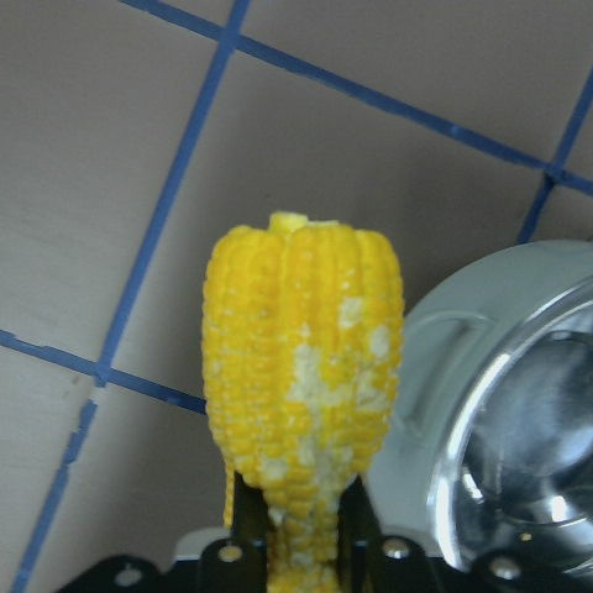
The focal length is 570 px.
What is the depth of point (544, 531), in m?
0.376
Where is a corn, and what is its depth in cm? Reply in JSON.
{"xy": [303, 302], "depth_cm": 12.8}
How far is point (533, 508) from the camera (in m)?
0.379
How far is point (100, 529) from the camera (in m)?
0.405
